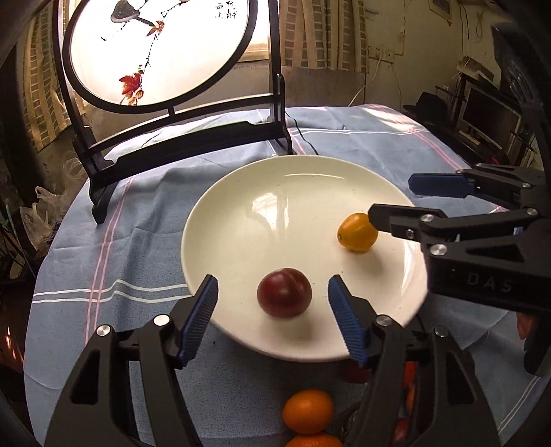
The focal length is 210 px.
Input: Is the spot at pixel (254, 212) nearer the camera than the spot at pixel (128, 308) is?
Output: nope
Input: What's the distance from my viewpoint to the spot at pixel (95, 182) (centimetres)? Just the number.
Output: 26.5
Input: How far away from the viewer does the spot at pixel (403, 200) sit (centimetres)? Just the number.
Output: 21.8
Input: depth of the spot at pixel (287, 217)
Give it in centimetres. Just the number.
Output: 24.2
